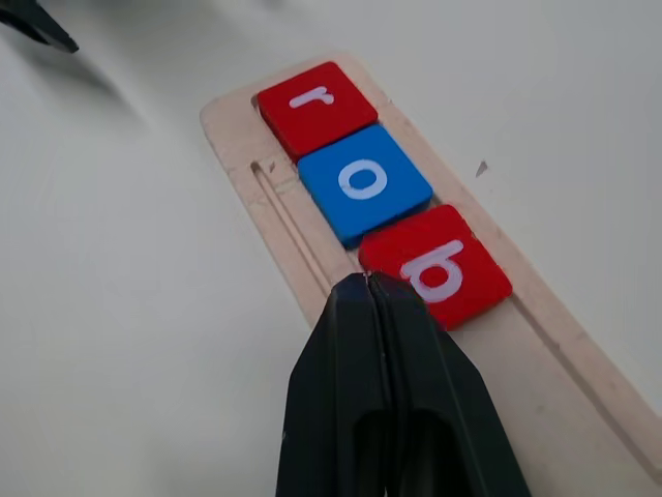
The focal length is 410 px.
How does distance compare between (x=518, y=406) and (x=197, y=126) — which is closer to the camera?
(x=518, y=406)

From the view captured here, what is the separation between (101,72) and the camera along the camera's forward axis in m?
0.157

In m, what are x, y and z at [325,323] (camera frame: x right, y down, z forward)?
(0.000, 0.015, 0.078)

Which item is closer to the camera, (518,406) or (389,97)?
(518,406)

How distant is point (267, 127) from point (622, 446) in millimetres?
131

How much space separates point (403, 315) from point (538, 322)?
5.7 centimetres

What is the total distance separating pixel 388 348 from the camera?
7.0 centimetres

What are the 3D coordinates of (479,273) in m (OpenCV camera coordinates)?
(0.040, 0.007, 0.107)

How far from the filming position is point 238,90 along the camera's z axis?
0.142m

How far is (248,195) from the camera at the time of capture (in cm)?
12.5

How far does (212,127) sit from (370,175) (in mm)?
56

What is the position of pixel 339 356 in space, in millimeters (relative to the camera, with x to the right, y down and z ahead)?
(2, 18, 67)

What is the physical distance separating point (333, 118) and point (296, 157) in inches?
0.71

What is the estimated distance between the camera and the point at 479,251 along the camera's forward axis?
110mm

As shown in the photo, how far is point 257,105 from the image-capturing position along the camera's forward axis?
14.1 cm

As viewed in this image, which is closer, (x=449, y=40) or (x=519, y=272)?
(x=519, y=272)

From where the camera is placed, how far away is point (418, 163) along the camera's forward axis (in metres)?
0.129

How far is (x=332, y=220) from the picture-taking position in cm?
11.6

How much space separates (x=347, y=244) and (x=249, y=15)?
11.4cm

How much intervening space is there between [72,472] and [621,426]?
5.48 inches

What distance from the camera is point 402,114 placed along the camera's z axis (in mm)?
137
